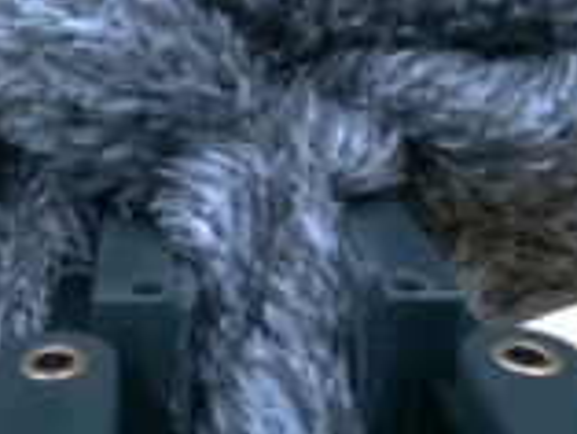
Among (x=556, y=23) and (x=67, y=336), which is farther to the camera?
(x=556, y=23)

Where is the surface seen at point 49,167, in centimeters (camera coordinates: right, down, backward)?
(-2.5, -0.5, -7.9)

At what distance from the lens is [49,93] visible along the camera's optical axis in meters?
0.076

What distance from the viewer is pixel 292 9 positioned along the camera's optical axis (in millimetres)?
85

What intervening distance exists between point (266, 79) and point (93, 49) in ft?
0.066

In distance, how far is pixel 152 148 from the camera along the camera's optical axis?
81mm

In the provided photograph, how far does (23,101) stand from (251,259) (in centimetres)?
2.8

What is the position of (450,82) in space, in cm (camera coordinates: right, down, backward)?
(1.7, -1.5, -8.9)

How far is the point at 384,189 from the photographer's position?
0.299 feet

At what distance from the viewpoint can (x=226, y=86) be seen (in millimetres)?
82

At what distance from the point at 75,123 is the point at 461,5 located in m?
0.043

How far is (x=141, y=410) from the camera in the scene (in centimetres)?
7.2

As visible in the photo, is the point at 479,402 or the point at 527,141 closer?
the point at 479,402

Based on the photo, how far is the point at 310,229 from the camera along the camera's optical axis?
8.4 cm

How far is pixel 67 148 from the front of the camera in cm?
7.8

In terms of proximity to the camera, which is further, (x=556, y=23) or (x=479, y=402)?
(x=556, y=23)

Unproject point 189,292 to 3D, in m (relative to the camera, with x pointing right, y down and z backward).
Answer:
(-0.010, 0.007, -0.078)

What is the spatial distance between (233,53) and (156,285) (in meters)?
0.026

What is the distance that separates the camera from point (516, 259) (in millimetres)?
104

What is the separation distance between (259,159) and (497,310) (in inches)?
1.76
